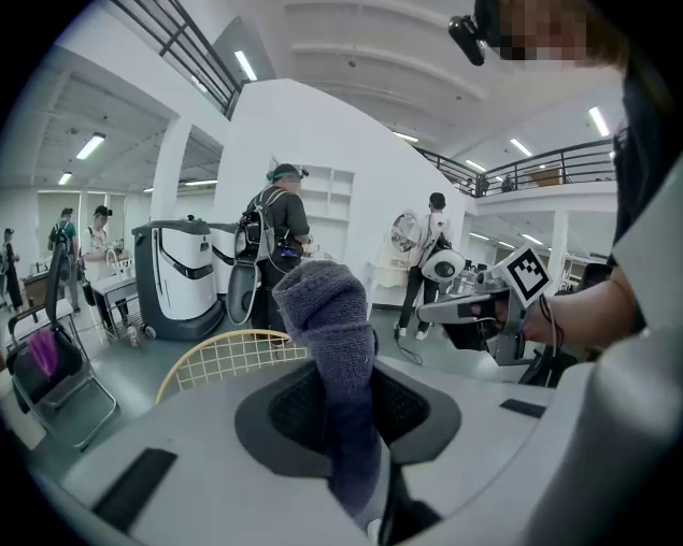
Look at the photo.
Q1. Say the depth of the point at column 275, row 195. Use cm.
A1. Depth: 110.8cm.

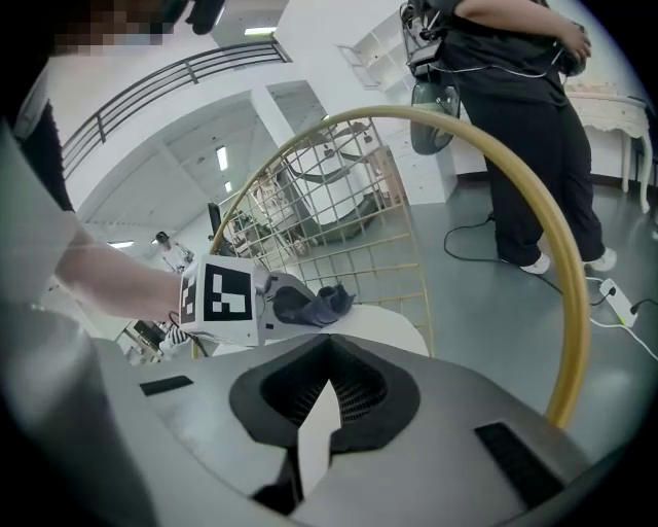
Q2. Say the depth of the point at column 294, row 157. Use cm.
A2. Depth: 130.1cm.

